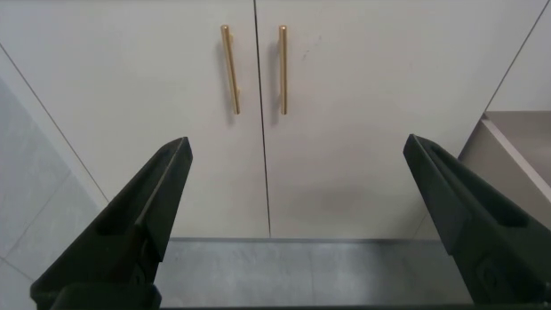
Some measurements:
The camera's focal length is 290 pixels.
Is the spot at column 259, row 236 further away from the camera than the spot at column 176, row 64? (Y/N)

Y.

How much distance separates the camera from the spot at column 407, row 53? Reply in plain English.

16.5 inches.

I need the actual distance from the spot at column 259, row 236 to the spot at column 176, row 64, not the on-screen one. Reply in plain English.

I get 19.8 inches.

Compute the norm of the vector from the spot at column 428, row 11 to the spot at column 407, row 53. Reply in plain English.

Just about 2.3 inches.

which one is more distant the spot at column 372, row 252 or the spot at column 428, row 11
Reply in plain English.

The spot at column 372, row 252 is the farther one.

